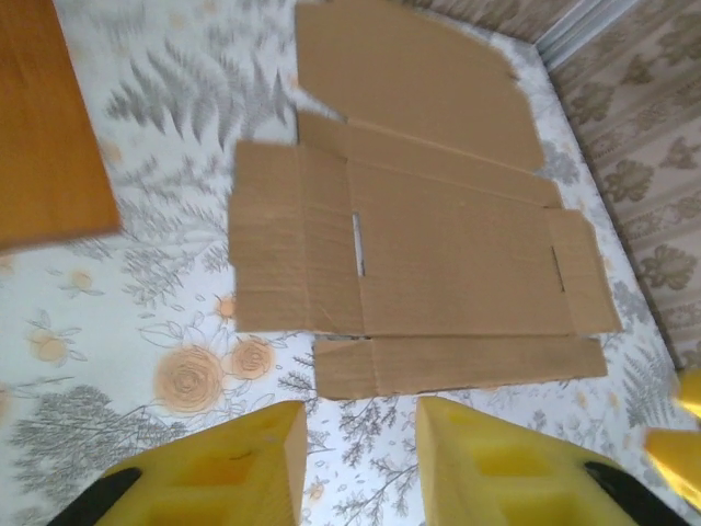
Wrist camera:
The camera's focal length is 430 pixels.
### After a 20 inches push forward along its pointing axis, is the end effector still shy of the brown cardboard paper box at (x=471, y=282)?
No.

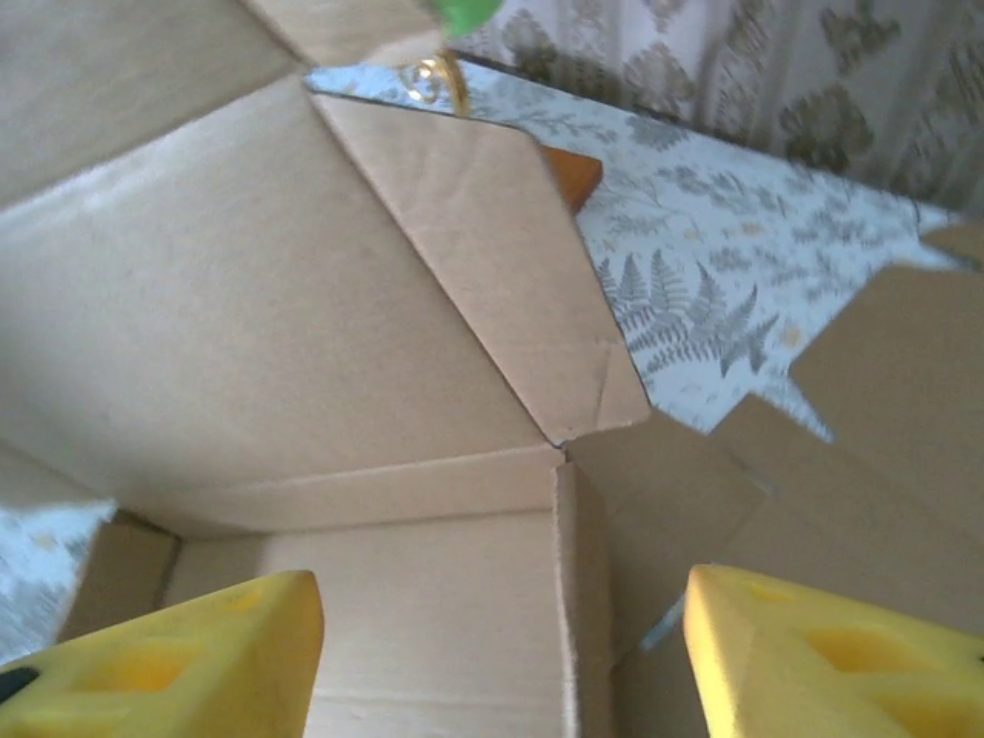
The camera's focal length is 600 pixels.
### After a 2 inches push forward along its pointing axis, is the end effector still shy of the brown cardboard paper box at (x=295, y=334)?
Yes.

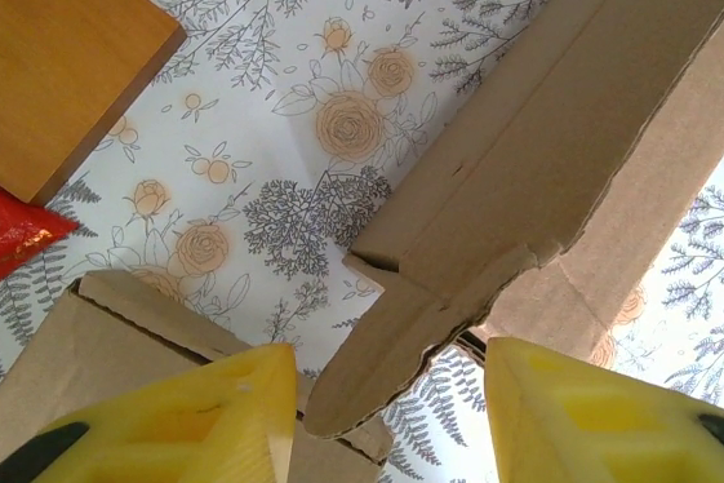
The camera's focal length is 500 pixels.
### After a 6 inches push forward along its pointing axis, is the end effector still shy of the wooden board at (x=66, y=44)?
Yes.

